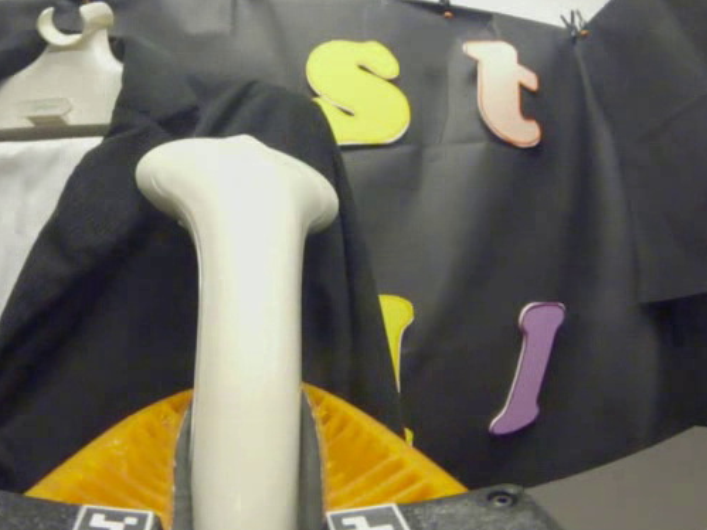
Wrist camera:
- How long would a straight line from point (386, 295) to the point located at (99, 284) be?
- 54.7 cm.
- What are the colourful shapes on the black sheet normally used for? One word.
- Spelling
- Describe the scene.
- An orange-fingered gripper points at a long cream plastic tool with a wide head, in front of dark fabric. Behind it hangs a black sheet with colourful letter shapes on it, including a yellow s and a pale orange t. Part of another cream plastic piece, with a hook shape on top, is at the upper left.
- Depth reading at the point located at (99, 284)?
- 22.1 cm.
- Guess how far point (306, 3) is from the lens.
- 81.1 cm.
